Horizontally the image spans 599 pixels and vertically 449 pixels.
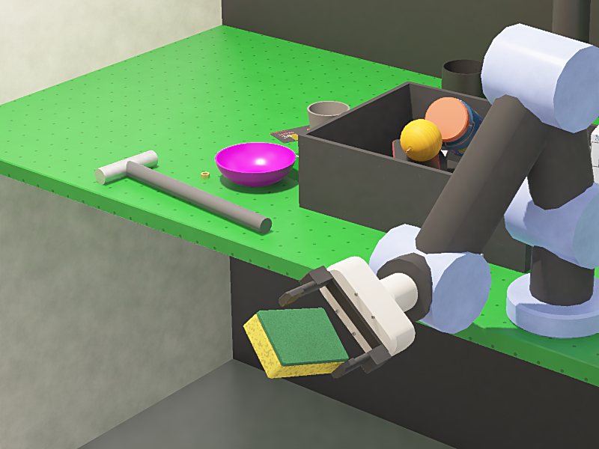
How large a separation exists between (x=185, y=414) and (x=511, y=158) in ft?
5.374

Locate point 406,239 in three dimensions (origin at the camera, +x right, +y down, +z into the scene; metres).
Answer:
(0.137, 0.020, 2.112)

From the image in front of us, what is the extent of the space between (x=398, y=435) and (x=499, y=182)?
4.824 ft

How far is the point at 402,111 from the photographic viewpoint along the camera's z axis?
2.708m

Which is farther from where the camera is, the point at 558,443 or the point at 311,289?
the point at 558,443

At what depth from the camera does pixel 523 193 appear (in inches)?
84.09

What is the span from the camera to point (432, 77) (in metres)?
3.089

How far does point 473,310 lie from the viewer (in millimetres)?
2110

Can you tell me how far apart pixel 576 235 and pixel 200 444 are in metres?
1.498

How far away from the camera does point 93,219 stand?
325.2cm

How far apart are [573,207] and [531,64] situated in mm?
207

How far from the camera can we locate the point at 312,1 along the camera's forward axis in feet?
10.573

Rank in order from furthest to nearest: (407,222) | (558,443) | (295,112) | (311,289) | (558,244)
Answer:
(558,443) > (295,112) > (407,222) > (558,244) > (311,289)

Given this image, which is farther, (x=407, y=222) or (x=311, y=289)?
(x=407, y=222)

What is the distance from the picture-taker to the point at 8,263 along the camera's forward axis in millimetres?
3100

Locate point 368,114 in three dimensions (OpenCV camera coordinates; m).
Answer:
(0.109, -0.175, 2.626)

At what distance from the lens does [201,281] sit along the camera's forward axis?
11.708 ft
